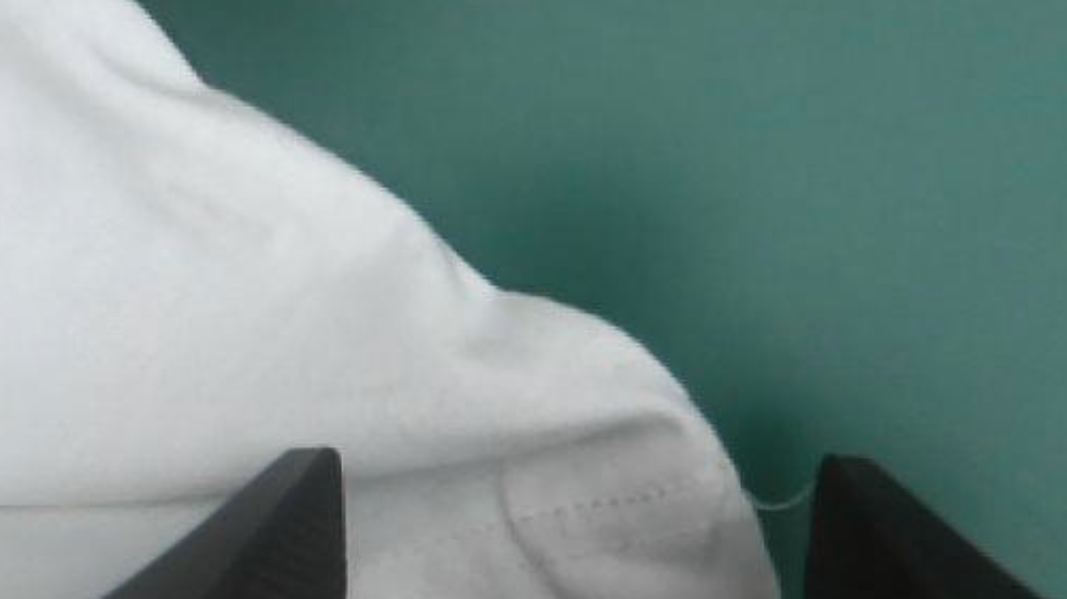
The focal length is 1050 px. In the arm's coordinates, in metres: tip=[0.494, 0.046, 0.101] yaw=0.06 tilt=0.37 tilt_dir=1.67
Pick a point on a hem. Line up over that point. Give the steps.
Hem: at (622, 512)
Where the gripper would land: (577, 497)
Offset right in the image ≈ 0.006 m
Offset up in the image ≈ -0.001 m
Image right, in the arm's axes = (cos(yaw), sin(yaw)) = (cos(0.06), sin(0.06)) = (0.998, 0.060)
Image up, in the arm's axes = (-sin(yaw), cos(yaw)) = (-0.060, 0.998)
Move = offset right × image right + offset up × image up = 0.006 × (0.998, 0.060) + (-0.001) × (-0.060, 0.998) = (0.006, -0.001) m
New position = tip + move = (0.494, 0.046) + (0.006, -0.001) = (0.500, 0.045) m
Distance to move = √(0.006² + (-0.001)²) = 0.006 m
Lined up to begin with (within 0.02 m)? 0.006 < 0.02, so yes
